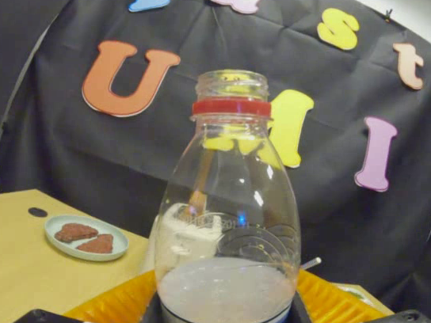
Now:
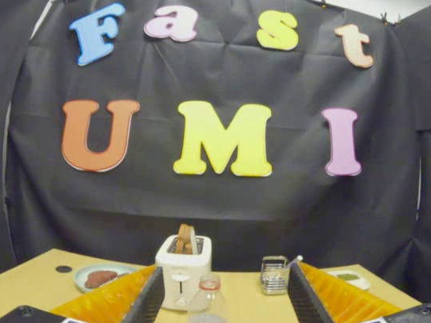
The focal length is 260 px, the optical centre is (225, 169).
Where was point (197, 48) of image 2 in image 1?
[255, 23]
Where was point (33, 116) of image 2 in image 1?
[65, 47]
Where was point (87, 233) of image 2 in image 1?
[78, 180]
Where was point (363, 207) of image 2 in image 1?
[377, 227]
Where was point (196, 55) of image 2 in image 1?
[252, 30]
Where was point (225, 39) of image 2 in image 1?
[284, 23]
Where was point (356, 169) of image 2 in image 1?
[383, 185]
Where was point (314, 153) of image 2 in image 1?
[347, 159]
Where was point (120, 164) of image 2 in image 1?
[140, 113]
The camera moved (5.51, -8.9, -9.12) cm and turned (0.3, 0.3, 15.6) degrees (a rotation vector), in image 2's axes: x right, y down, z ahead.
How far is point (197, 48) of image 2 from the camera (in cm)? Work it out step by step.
In image 1: (255, 23)
Lens distortion: too large to triangulate
Depth by eye ≈ 94.7 cm
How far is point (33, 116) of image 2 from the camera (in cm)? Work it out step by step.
In image 1: (65, 47)
Lens distortion: too large to triangulate
Depth by eye ≈ 83.9 cm
